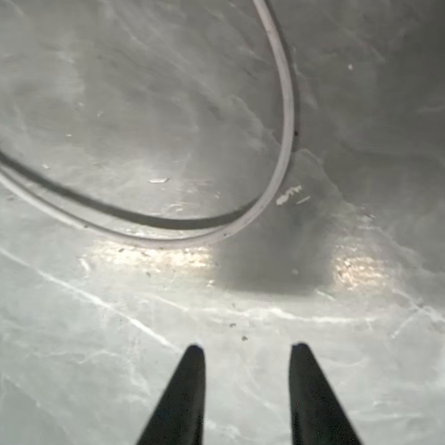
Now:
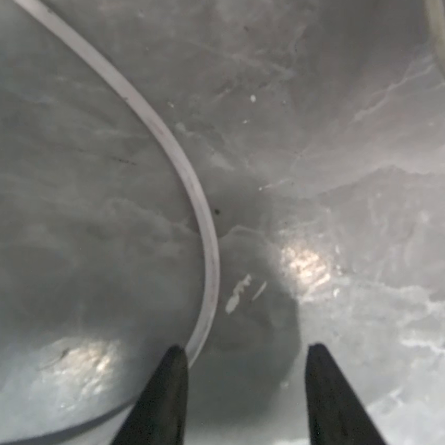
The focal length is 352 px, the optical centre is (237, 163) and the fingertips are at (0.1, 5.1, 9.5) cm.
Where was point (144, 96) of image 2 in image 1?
[280, 36]
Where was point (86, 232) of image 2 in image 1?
[209, 109]
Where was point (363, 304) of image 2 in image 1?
[371, 244]
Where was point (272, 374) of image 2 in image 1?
[289, 260]
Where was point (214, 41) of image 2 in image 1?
[339, 17]
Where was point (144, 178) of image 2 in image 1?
[258, 90]
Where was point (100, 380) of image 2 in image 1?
[182, 205]
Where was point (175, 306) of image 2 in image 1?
[245, 183]
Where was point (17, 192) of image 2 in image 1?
[179, 66]
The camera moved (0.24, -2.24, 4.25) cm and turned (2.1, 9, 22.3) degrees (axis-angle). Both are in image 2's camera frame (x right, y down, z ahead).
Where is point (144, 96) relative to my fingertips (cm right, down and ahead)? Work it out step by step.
Same point in image 1: (280, 36)
Lens distortion: small, but non-square pixels can throw off triangulation
Depth ≈ 9.3 cm
Right of the camera = (x - centre x) × depth / focal length = (144 - 237) × 9.3 / 352 = -2.5 cm
Down from the camera = (y - centre y) × depth / focal length = (96 - 163) × 9.3 / 352 = -1.8 cm
From the fingertips = (right, down, depth) - fingertips = (-2.5, -1.8, 9.3) - (0.1, 5.1, 9.5) = (-2.6, -6.9, -0.2) cm
Would the fingertips close on that exact spot? no
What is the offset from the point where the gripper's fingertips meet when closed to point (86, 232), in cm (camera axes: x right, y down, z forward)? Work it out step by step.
Same point in image 1: (209, 109)
Lens distortion: small, but non-square pixels can throw off triangulation
Depth ≈ 9.4 cm
Right of the camera ≈ -4.1 cm
Down from the camera ≈ 1.7 cm
From the fingertips = (right, down, depth) - fingertips = (-4.1, 1.7, 9.4) - (0.1, 5.1, 9.5) = (-4.2, -3.4, -0.1) cm
Would the fingertips close on that exact spot? no
